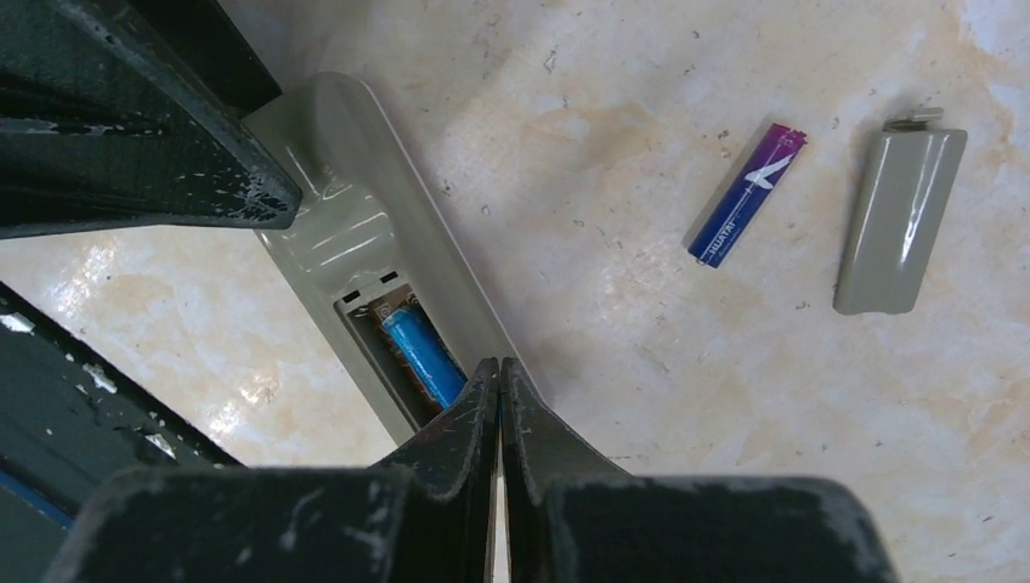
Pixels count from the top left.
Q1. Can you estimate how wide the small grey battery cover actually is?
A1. approximately 0.024 m

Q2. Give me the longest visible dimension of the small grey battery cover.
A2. approximately 0.060 m

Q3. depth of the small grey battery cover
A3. approximately 0.144 m

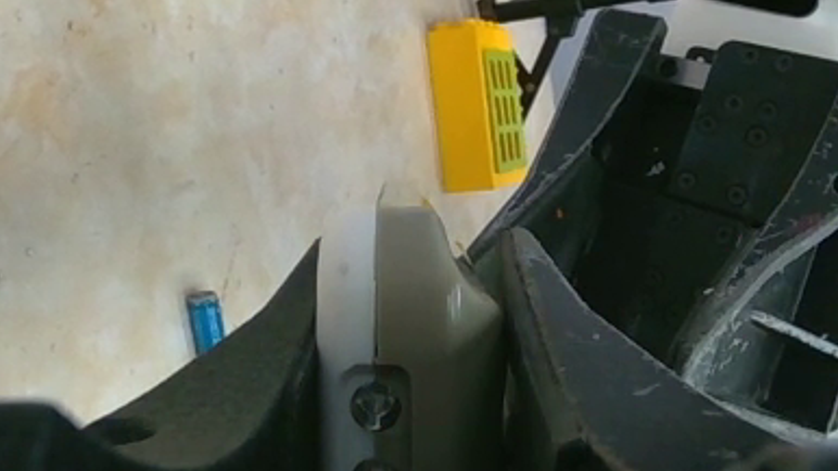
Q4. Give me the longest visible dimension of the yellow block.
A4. approximately 0.100 m

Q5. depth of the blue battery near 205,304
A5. approximately 0.336 m

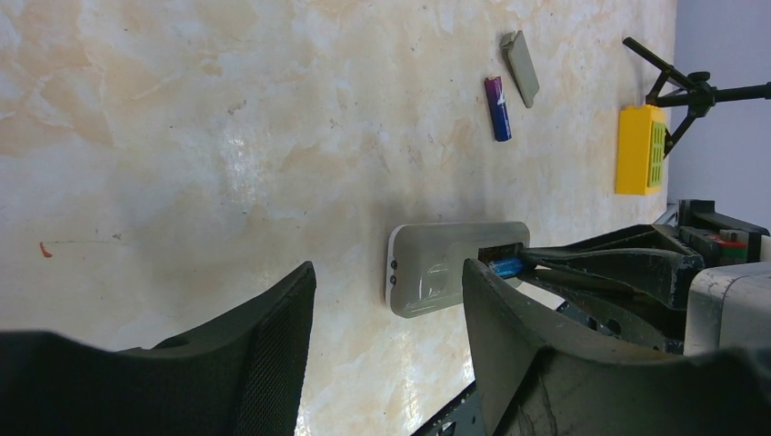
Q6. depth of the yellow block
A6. approximately 0.435 m

